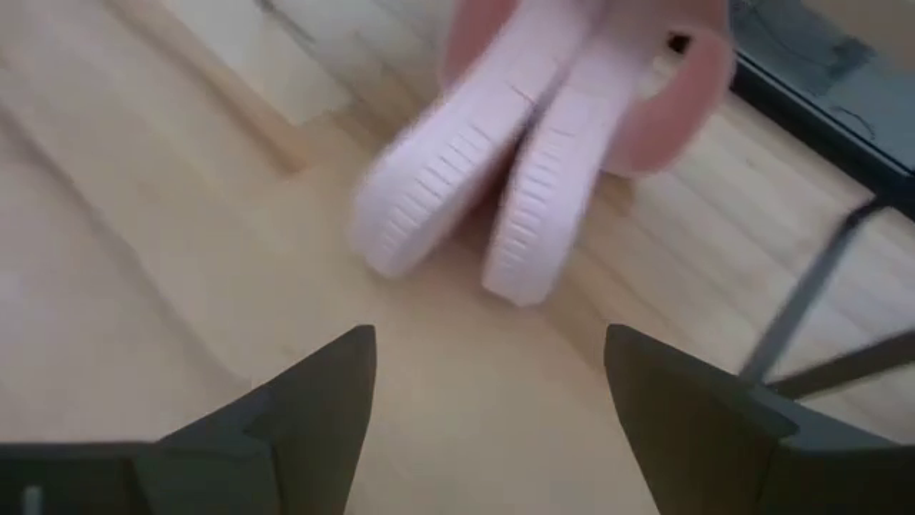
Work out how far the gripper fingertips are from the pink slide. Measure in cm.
11.3 cm
